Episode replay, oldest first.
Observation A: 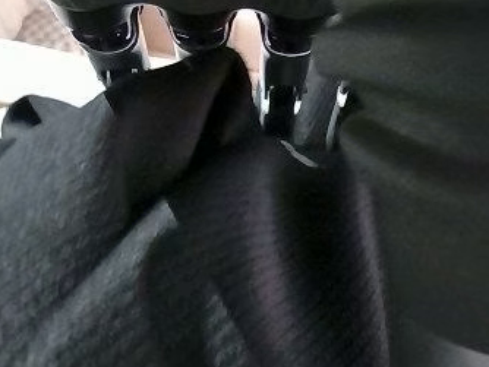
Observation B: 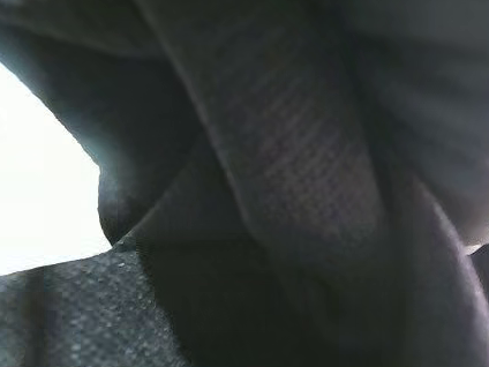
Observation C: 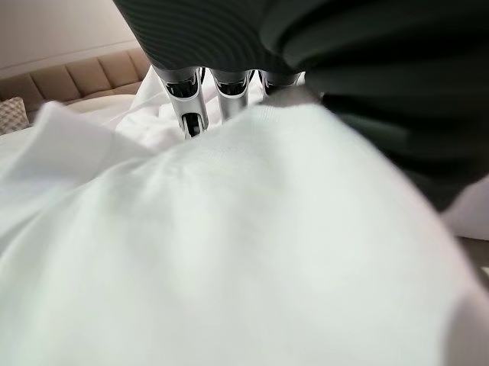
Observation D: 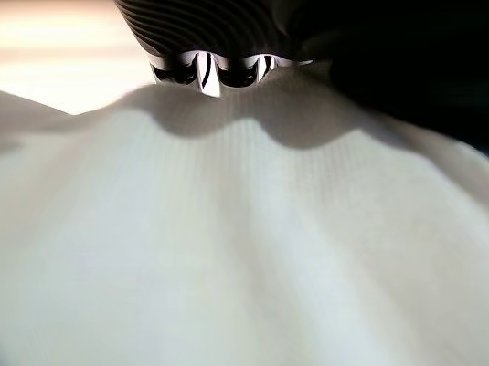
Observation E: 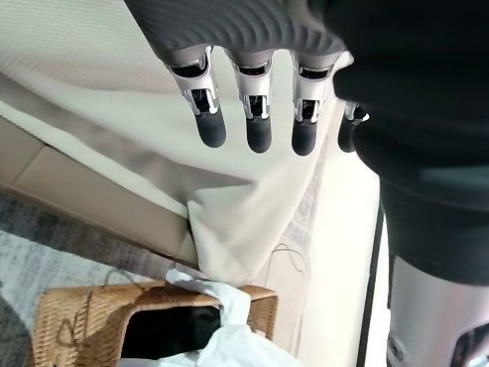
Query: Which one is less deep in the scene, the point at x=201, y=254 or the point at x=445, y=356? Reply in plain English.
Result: Should be the point at x=445, y=356.
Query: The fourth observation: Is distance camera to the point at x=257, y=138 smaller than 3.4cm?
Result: no
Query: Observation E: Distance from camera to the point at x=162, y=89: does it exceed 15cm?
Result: yes
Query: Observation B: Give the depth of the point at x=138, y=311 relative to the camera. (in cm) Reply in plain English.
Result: About 6.2cm from the camera.
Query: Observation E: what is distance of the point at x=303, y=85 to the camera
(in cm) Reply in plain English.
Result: That's 13.4cm.
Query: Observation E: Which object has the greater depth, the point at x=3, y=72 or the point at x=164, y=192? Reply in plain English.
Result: The point at x=164, y=192 is deeper.
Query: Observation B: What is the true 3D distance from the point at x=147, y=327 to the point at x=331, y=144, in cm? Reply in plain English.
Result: 4.4cm or so.
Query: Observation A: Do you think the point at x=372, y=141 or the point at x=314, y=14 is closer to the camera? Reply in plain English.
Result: Should be the point at x=372, y=141.
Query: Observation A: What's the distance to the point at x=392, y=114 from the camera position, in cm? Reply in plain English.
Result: The camera is 5.5cm from the point at x=392, y=114.
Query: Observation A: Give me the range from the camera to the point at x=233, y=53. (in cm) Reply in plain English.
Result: Somewhere near 11.7cm.
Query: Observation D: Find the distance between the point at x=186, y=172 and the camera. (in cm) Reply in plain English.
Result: Roughly 6.8cm.
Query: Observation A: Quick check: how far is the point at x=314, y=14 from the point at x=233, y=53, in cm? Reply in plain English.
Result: My estimate is 2.8cm.
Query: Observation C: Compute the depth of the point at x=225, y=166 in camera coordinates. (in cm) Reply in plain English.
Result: Approximately 6.8cm.
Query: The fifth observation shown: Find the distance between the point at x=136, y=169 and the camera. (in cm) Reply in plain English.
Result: Around 36.3cm.
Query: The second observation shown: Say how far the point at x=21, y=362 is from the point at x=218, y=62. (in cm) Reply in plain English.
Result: I'd say 5.9cm.
